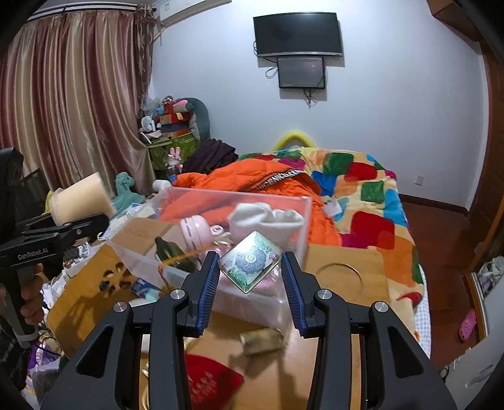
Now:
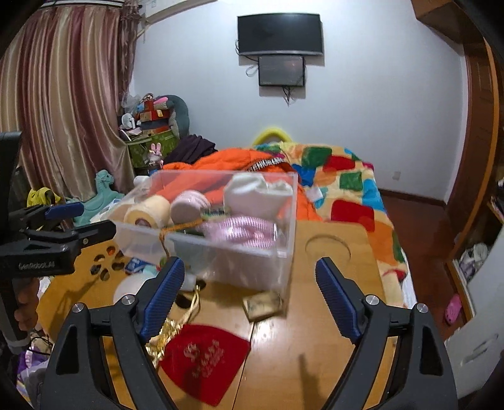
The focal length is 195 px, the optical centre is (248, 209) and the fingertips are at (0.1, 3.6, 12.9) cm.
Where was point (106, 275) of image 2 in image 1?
[114, 292]
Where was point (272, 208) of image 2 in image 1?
[279, 239]
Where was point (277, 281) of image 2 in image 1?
[278, 317]
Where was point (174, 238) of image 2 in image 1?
[171, 271]
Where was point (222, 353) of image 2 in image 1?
[214, 384]
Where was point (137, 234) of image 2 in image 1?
[138, 261]
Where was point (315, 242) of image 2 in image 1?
[326, 271]
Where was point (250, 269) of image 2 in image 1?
[252, 302]
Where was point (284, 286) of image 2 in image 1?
[285, 321]
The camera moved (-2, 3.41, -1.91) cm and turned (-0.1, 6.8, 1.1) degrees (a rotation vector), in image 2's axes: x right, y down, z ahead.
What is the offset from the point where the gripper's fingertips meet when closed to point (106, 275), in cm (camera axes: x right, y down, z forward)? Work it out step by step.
Same point in image 1: (114, 292)
Lens distortion: too large to triangulate
Depth ≈ 22.2 cm
Right of the camera ≈ -21.0 cm
Down from the camera ≈ 9.8 cm
Offset = (right, down, depth) - fingertips = (-21.0, 9.8, 22.2) - (0.1, 3.6, 12.9) = (-21.1, 6.2, 9.3) cm
Between the fingers? no
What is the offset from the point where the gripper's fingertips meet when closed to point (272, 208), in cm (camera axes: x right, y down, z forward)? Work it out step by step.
Same point in image 1: (279, 239)
Lens distortion: small
With the camera's turn undone = (279, 239) rotated by (0.1, -6.8, -1.1) degrees = (256, 238)
Disparity in y = 238 - 208 = 30 px
Pixels from centre = 238 - 209 = 29 px
Depth = (focal length · move down - pixels from centre · move ahead) / disparity = (195 · 3.41 - 29 · (-1.91)) / 30 = (664.95 - (-55.39)) / 30 = 720.34 / 30 = 24.0 cm
Right of the camera = (x - centre x) · depth / focal length = (272 - 248) · 24.0 / 195 = 3.0 cm
Down from the camera = (y - centre y) · depth / focal length = (208 - 209) · 24.0 / 195 = -0.1 cm
Offset = (right, down, depth) - fingertips = (3.0, -0.1, 24.0) - (0.1, 3.6, 12.9) = (2.9, -3.7, 11.1) cm
Between the fingers? no
